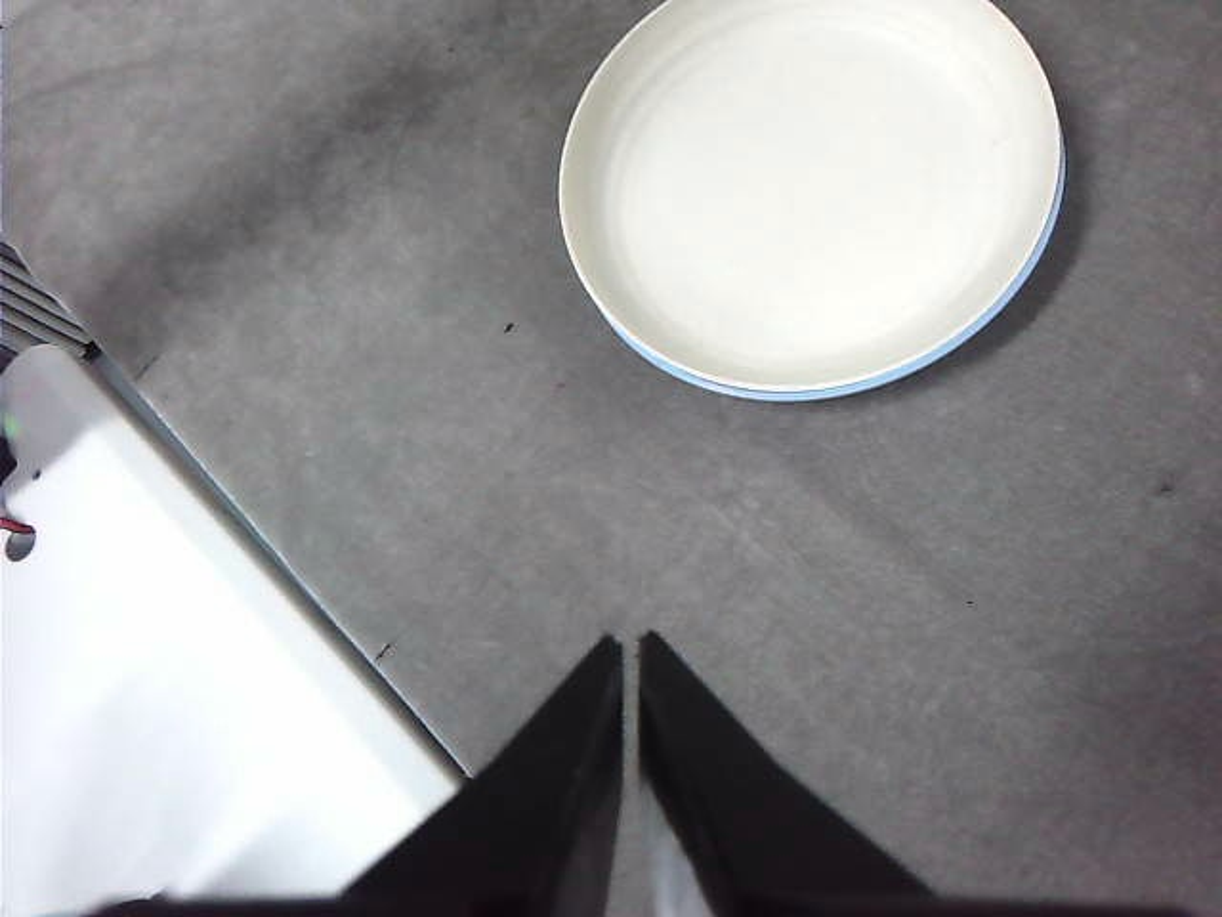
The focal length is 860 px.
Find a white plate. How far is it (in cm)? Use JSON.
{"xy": [812, 186], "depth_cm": 37.9}
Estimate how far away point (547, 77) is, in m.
0.452
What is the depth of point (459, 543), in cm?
38.1
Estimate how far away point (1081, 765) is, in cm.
29.0
